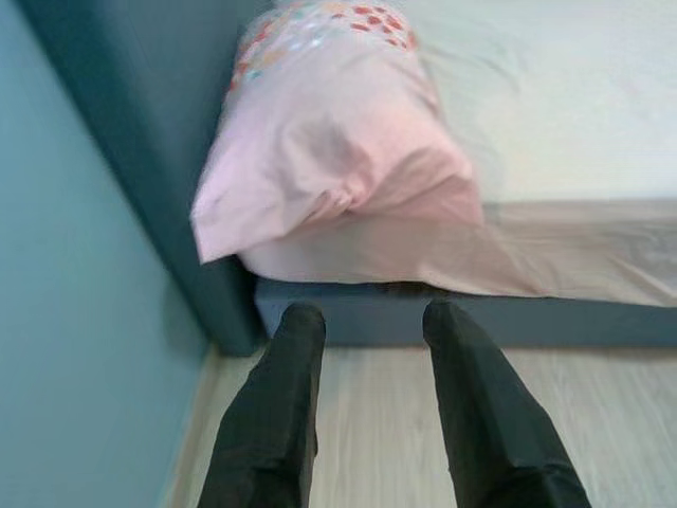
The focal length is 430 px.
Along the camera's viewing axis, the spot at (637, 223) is 594 mm out.
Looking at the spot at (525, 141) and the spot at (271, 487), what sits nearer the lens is the spot at (271, 487).
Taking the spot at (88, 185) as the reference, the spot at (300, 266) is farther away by 188 mm.
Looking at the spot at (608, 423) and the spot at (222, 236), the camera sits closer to the spot at (222, 236).
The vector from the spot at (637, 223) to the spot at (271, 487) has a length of 682 mm.
